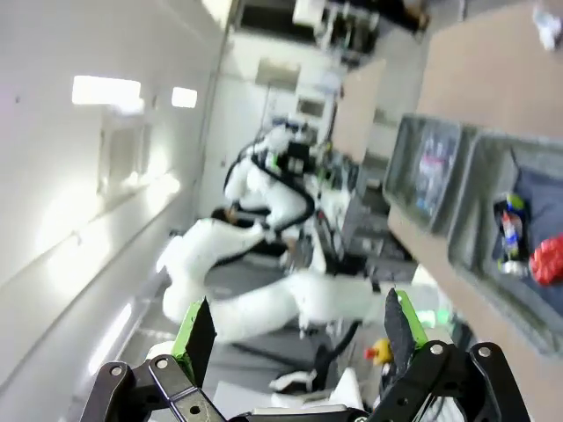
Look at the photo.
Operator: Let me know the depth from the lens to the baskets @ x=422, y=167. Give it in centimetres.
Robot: The baskets @ x=422, y=167 sits about 65.2 centimetres away.
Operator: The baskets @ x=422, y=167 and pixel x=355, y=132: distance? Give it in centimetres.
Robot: Somewhere around 129.6 centimetres.
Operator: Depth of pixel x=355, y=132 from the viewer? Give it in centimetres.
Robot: That's 187.2 centimetres.
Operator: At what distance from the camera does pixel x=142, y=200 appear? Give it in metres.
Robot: Looks like 3.248 metres.
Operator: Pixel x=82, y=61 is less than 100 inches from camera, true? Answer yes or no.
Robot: Yes
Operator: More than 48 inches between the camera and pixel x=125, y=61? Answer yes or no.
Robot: Yes
